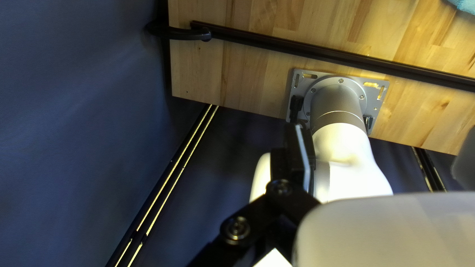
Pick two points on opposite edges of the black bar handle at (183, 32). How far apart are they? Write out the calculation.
Physical size ≈ 11.9 cm
Edge pixels: (145, 27), (211, 36)
Size in the image = √((211 − 145)² + (36 − 27)²) = 67 px
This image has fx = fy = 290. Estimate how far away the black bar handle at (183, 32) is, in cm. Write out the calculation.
Depth = focal length × physical size / size in the image = 290 × 11.9 / 67 = 51.5 cm
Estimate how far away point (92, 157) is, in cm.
45.1
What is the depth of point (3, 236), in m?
0.325
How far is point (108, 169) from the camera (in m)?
0.500
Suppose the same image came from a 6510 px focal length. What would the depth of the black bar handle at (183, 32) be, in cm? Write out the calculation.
Depth = focal length × physical size / size in the image = 6510 × 11.9 / 67 = 1156.3 cm
